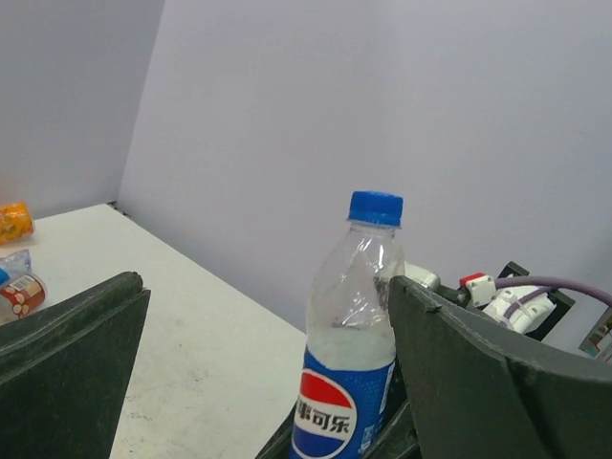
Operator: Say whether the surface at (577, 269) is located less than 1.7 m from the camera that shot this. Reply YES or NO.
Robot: YES.
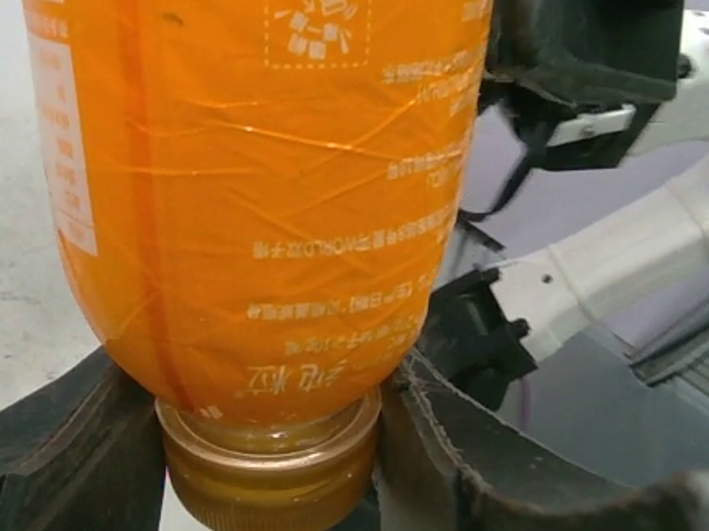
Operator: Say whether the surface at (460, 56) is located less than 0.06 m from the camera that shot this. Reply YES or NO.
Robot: NO.
